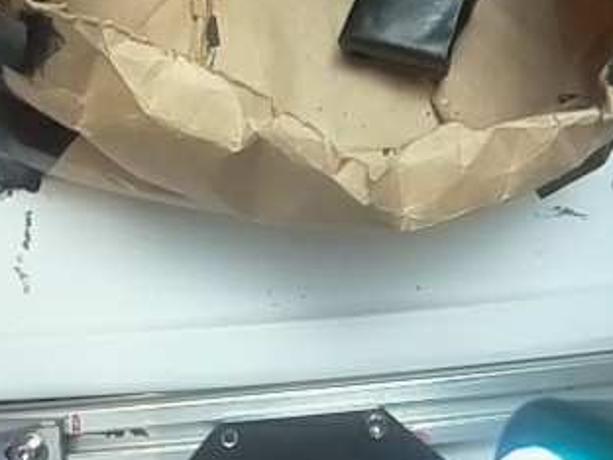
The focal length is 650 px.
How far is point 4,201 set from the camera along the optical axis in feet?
0.886

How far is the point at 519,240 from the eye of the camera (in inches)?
11.47

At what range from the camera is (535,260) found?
0.957 feet

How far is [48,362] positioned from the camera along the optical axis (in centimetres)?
26.8

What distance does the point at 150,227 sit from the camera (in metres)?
0.276

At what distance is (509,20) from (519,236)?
97 millimetres

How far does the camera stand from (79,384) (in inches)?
10.58

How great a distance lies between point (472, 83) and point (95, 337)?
19.9cm

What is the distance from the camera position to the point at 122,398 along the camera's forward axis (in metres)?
0.271

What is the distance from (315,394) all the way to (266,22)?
0.165 metres

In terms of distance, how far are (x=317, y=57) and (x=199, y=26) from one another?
5.4 centimetres

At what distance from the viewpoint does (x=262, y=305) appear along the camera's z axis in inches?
10.98

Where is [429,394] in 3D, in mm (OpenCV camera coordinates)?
(53, 71, 285)

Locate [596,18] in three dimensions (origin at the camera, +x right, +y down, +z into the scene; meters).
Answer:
(0.128, -0.093, 0.293)

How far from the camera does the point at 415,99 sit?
11.54 inches

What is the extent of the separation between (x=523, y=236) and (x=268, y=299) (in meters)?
0.114

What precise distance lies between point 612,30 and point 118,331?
247 mm

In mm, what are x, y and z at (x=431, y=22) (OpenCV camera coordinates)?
(51, -84, 269)
